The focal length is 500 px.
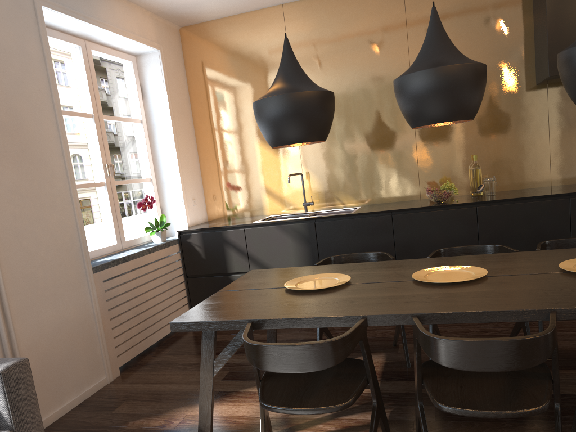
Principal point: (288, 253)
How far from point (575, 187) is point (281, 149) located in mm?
2525

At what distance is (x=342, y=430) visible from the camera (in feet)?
8.05

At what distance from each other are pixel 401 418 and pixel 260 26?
373cm

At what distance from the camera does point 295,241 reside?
4193 mm

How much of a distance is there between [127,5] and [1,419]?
132 inches

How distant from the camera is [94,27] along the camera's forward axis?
11.9 ft

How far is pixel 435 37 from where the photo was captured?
2210 millimetres

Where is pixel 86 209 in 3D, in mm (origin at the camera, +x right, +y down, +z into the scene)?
(-18468, -4030, 45682)

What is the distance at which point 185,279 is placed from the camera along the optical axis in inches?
179

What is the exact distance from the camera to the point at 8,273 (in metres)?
2.73

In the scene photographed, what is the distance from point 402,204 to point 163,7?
2.64 meters

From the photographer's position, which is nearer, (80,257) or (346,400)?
(346,400)

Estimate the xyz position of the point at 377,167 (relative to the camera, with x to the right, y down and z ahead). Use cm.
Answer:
(83, -79, 458)

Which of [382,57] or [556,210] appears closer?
[556,210]

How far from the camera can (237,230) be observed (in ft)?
14.2

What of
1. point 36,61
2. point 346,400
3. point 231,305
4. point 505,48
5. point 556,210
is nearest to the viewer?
point 346,400

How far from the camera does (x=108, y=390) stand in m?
3.32

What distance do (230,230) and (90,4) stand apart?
1.99 metres

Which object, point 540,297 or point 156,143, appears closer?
point 540,297

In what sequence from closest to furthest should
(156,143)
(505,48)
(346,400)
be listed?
(346,400), (505,48), (156,143)

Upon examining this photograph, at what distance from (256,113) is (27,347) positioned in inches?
72.3

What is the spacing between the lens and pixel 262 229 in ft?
13.9

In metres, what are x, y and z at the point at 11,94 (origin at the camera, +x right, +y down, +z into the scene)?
(-1.58, -0.91, 2.84)
